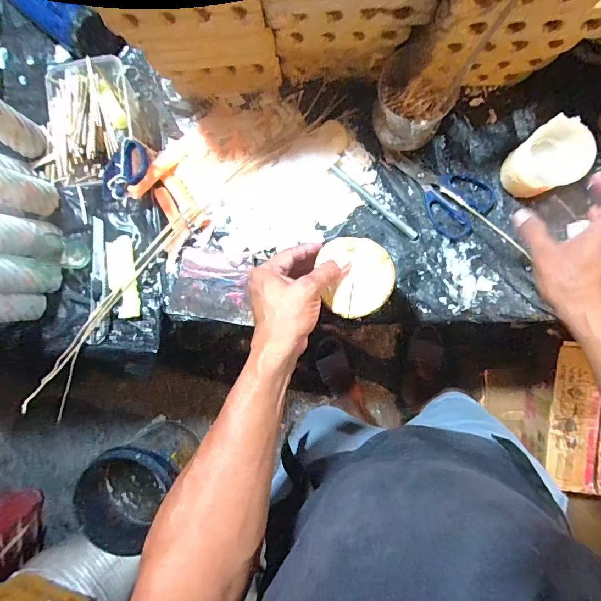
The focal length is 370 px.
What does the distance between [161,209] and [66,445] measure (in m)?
1.18

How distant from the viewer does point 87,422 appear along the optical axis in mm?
1339

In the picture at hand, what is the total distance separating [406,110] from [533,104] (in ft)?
0.67

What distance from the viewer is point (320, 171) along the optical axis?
21.23 inches

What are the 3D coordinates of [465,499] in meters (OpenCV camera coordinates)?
(0.129, 0.155, 0.289)

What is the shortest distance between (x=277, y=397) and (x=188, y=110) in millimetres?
458

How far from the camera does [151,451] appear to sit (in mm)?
1081

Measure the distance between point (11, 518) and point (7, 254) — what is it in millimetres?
1161

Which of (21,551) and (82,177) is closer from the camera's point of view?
(82,177)

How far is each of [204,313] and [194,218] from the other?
14.6 cm

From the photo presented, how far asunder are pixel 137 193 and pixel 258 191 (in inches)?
6.98

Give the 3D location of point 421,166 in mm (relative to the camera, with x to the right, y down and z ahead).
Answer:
(177, -197, 543)

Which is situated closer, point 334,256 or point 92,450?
point 334,256

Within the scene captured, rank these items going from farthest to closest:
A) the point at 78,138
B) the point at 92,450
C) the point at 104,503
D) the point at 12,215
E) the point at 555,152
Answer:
the point at 92,450, the point at 104,503, the point at 12,215, the point at 78,138, the point at 555,152

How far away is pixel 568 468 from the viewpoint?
87.9 centimetres

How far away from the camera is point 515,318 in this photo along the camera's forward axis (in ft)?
1.74

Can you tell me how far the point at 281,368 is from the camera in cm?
35.5

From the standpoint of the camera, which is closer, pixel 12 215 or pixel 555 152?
pixel 555 152

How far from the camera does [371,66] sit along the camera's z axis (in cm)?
51.9

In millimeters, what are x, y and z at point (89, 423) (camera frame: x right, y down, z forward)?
(-765, 444, 1343)

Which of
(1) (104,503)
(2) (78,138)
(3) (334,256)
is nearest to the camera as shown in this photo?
(3) (334,256)

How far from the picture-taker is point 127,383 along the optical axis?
1.39 metres

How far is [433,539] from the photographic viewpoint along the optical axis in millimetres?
249
